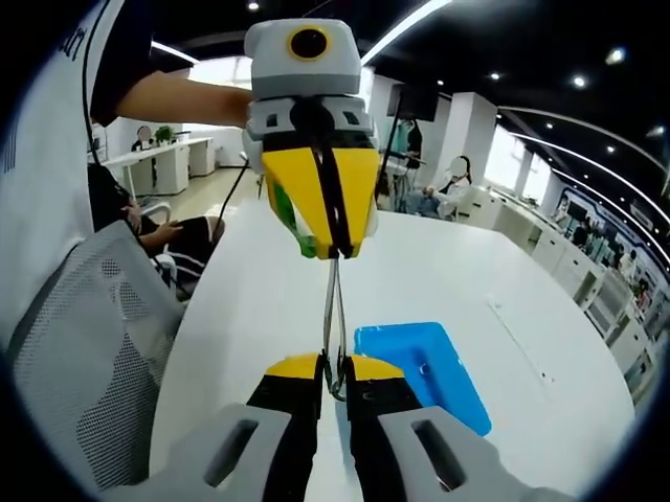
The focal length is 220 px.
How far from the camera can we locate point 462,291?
42.5cm

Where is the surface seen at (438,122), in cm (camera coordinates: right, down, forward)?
(207.7, -272.8, 359.1)

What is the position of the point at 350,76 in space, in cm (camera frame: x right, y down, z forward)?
(0.9, -12.5, 11.7)

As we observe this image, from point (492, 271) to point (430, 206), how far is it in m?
1.74

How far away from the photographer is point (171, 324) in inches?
9.47

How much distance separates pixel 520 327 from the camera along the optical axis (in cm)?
33.7

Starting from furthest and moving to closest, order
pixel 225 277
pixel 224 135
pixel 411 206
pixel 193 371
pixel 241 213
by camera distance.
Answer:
pixel 224 135 > pixel 411 206 > pixel 241 213 > pixel 225 277 > pixel 193 371

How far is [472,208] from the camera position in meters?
3.36

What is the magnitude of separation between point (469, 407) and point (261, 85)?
0.36 meters

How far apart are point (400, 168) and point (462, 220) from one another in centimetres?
187.1

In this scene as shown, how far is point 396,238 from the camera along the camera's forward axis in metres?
0.58

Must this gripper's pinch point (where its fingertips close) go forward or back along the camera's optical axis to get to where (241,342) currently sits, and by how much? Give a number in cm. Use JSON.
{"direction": "forward", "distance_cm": 12.2}

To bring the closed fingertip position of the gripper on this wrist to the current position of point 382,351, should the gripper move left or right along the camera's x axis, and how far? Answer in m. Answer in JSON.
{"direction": "right", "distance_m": 0.056}

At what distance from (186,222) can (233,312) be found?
0.82m

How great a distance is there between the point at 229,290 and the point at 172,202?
9.470ft

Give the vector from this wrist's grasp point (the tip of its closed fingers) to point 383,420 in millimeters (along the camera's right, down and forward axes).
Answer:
(11, -8, -70)

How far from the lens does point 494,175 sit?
375.6cm

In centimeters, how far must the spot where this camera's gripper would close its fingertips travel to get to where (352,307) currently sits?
21.5

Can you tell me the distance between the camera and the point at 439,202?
6.775 feet

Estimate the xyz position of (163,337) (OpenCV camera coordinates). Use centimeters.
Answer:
(-24.2, 11.4, 22.4)

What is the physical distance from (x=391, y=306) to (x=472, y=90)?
178.18 inches

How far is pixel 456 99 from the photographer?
118.91 inches

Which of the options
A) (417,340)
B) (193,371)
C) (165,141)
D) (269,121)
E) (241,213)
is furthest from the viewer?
(165,141)

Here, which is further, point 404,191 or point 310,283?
point 404,191

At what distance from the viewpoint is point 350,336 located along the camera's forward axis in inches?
11.46

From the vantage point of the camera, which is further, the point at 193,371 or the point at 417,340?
the point at 417,340

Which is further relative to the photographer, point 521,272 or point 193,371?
point 521,272
